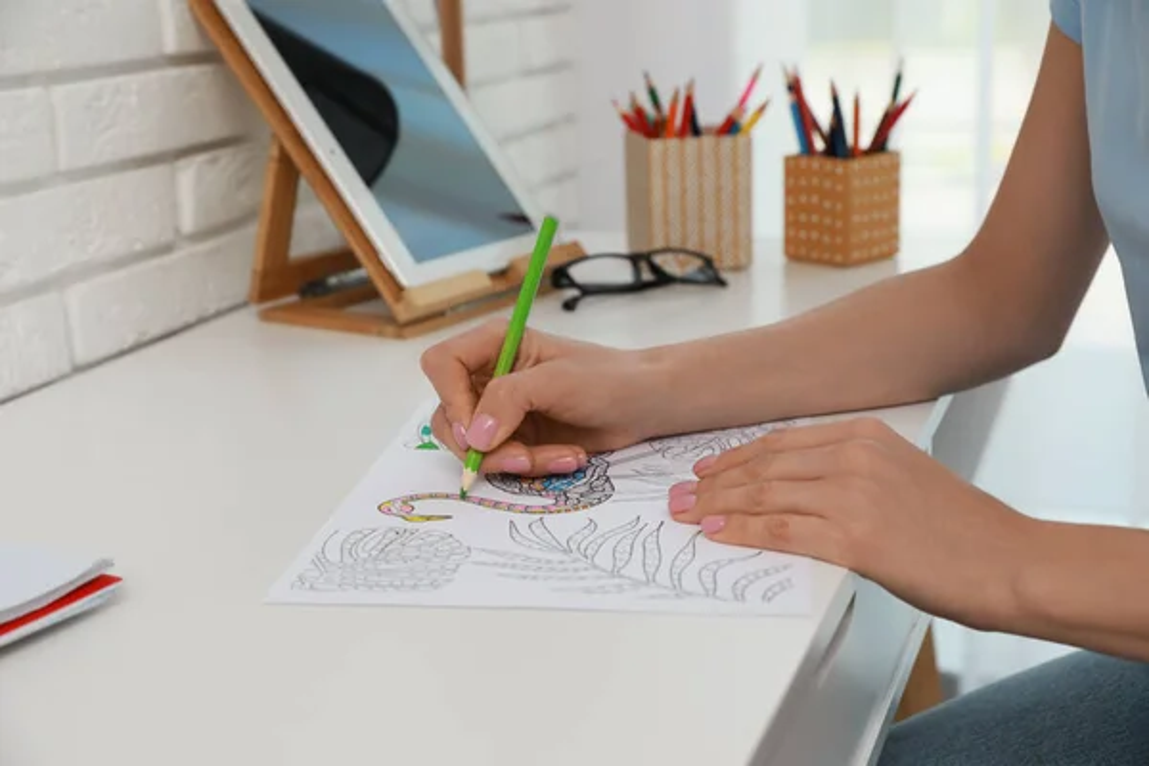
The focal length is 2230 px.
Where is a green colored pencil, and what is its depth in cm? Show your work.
Position in the image: (516, 330)
Edge pixels: (462, 496), (550, 217)
Apparent size = sqrt((550 - 462)**2 + (496 - 217)**2) = 293 px
Physical size ~ 16.6 cm
Distance = focal length * physical size / apparent size = 2230 * 16.6 / 293 = 126.3 cm
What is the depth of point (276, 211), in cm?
162.7
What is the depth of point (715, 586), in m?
1.077
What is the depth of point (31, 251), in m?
1.445
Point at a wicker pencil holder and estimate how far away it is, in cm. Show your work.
Position in the image: (692, 196)
Edge pixels: (625, 150), (753, 236)
Apparent size = sqrt((753 - 625)**2 + (236 - 150)**2) = 154 px
Physical size ~ 12.3 cm
Distance = focal length * physical size / apparent size = 2230 * 12.3 / 154 = 178.1 cm
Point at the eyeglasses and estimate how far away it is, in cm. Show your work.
Position in the image: (634, 272)
Edge pixels: (552, 280), (715, 267)
Apparent size = sqrt((715 - 552)**2 + (280 - 267)**2) = 164 px
Physical size ~ 12.9 cm
Distance = focal length * physical size / apparent size = 2230 * 12.9 / 164 = 175.4 cm
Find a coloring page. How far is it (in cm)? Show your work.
Position in the image: (537, 537)
Edge pixels: (318, 533), (809, 563)
Apparent size = sqrt((809 - 318)**2 + (563 - 533)**2) = 492 px
Physical size ~ 24.8 cm
Distance = focal length * physical size / apparent size = 2230 * 24.8 / 492 = 112.4 cm
